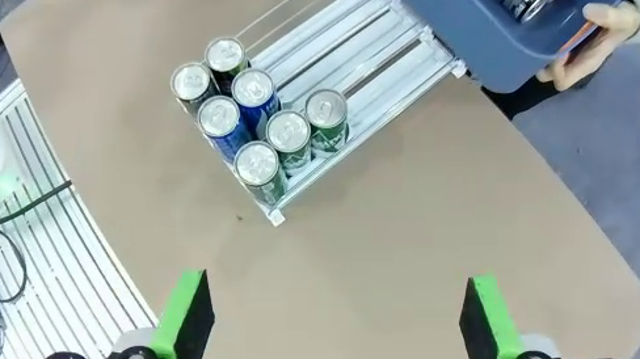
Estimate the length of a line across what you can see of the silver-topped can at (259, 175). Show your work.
Real size ≈ 5.0 cm
Endpoints: (246, 187), (279, 159)
Apparent size = √((279 − 246)² + (187 − 159)²) = 43 px
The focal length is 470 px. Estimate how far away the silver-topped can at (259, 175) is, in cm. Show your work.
Depth = focal length × real size ÷ apparent size = 470 × 5.0 ÷ 43 = 54.7 cm
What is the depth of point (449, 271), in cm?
63.8
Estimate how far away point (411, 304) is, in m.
0.626
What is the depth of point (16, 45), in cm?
74.9
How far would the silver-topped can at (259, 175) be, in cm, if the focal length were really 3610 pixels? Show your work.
Depth = focal length × real size ÷ apparent size = 3610 × 5.0 ÷ 43 = 419.8 cm
